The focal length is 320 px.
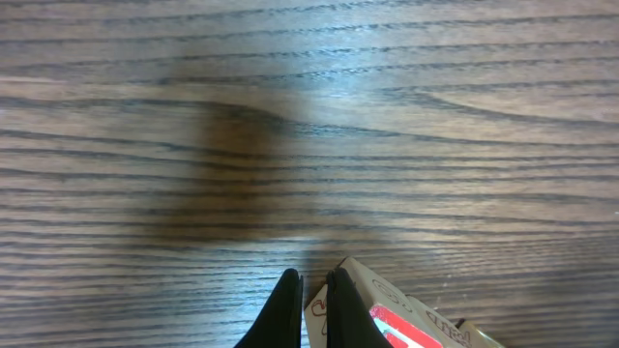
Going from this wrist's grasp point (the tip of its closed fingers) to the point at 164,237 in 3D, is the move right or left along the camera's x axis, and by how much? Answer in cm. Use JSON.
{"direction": "left", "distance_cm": 4.9}

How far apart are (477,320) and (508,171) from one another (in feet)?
0.214

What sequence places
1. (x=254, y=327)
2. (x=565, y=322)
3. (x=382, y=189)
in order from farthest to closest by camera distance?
(x=565, y=322) → (x=382, y=189) → (x=254, y=327)

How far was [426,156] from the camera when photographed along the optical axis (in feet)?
0.380

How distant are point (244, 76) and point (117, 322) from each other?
0.322 feet

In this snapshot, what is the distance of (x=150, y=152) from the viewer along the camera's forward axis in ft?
0.335

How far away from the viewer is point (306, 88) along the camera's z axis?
105 millimetres

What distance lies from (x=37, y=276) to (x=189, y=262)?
50 mm

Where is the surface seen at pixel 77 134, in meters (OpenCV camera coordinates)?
(-0.073, -0.013, 0.098)

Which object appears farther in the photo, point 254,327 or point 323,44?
point 323,44

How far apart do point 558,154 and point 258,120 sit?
11.8 cm

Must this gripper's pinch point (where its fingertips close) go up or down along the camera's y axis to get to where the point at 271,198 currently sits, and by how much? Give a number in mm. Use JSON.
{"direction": "up", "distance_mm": 25}

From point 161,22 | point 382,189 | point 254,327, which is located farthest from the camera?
point 382,189

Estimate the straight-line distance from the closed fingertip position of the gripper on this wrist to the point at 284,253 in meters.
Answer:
0.023

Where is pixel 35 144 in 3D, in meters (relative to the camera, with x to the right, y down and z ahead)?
(-0.086, -0.010, 0.097)

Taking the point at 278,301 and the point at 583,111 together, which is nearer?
the point at 278,301

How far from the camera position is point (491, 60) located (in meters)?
0.112

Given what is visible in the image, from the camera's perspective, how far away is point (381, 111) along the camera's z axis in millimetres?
110

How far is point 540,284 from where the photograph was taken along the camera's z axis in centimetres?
13.5

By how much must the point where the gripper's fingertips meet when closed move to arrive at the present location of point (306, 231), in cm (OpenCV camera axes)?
(-0.1, -1.3, 2.0)

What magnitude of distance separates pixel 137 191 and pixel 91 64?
0.042 m

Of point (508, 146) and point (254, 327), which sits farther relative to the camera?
point (508, 146)

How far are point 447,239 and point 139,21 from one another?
13.1cm

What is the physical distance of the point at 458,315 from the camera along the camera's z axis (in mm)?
132

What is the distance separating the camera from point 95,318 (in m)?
0.110

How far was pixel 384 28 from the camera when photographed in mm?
105

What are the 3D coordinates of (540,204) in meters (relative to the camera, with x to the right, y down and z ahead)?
(0.093, 0.012, 0.127)
